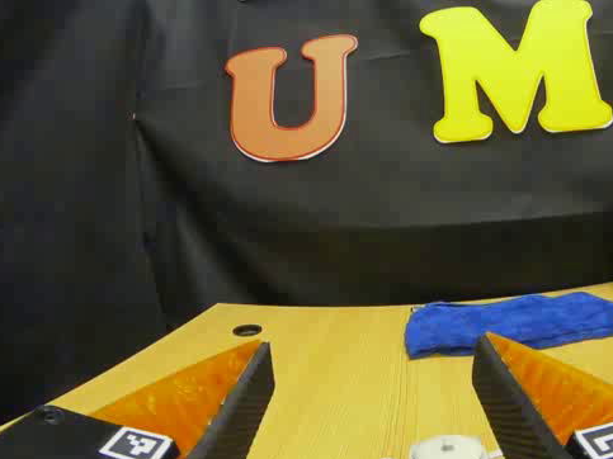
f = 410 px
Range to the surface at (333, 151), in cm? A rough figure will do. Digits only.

75

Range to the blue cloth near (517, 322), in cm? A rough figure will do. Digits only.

51

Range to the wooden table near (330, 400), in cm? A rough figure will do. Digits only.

45

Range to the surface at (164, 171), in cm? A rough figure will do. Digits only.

91

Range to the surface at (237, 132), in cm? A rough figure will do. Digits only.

84

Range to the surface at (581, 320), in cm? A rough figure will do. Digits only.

46

